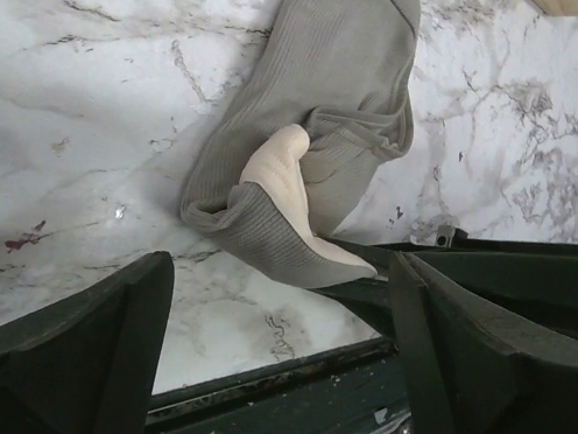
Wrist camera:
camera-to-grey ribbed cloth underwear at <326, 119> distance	8.3 inches
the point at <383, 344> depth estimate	13.6 inches
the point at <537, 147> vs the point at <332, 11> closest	the point at <332, 11>
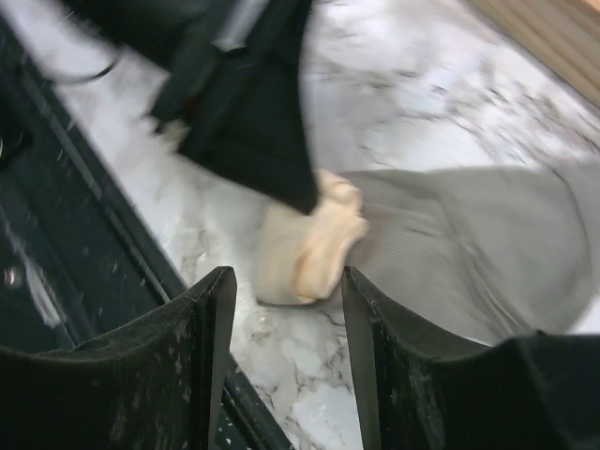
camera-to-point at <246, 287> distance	9.2 inches
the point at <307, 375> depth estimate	8.6 inches
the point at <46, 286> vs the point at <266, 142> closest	the point at <266, 142>
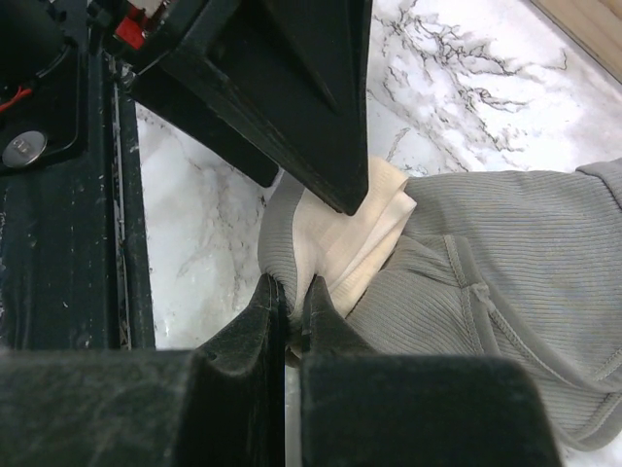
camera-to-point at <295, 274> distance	5.0 inches
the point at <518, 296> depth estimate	5.6 inches
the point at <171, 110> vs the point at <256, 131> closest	the point at <256, 131>
